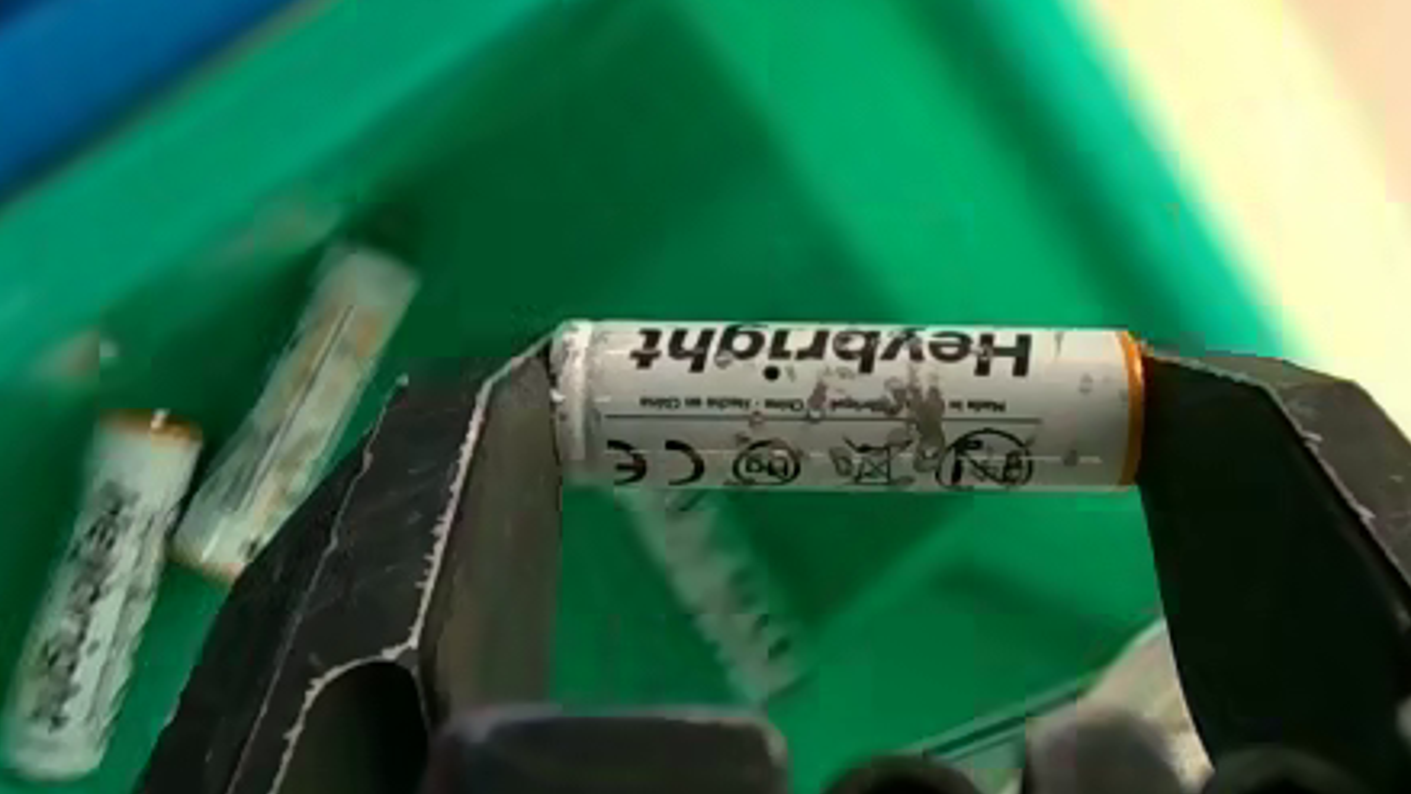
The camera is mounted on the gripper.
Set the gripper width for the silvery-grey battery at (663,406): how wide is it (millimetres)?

14 millimeters.

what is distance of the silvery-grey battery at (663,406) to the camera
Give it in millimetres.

103 millimeters.

